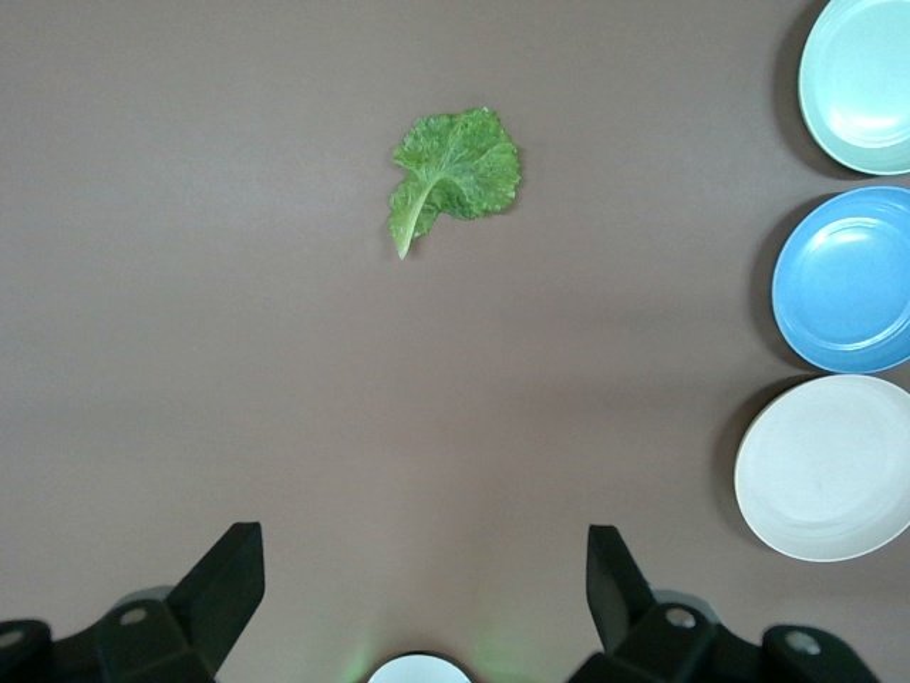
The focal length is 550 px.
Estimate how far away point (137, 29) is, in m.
0.557
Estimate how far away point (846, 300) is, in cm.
58.9
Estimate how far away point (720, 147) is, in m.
0.573
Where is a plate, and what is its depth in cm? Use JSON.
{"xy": [822, 461], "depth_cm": 62.9}
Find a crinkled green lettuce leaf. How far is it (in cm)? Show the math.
Position in the image: (459, 157)
Endpoints: (389, 199), (511, 140)
Apparent size = sqrt((511 - 389)^2 + (199 - 140)^2) = 136 px
True size ≈ 14.0 cm
Distance = focal length * true size / apparent size = 550 * 14.0 / 136 = 56.6 cm
